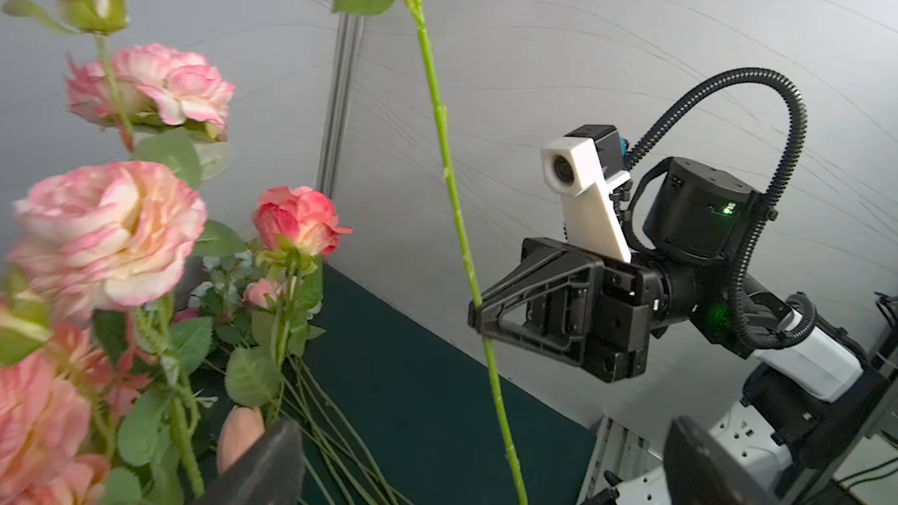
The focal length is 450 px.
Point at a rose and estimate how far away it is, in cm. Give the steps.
Location: (110, 220)
Endpoints: (93, 166), (124, 308)
Span in the image = sqrt((124 - 93)^2 + (308 - 166)^2) = 145 px
True span ≈ 6.6 cm
Distance = focal length * true span / span in the image = 450 * 6.6 / 145 = 20.5 cm
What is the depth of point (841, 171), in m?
0.606
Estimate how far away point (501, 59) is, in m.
0.808
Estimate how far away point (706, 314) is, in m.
0.343
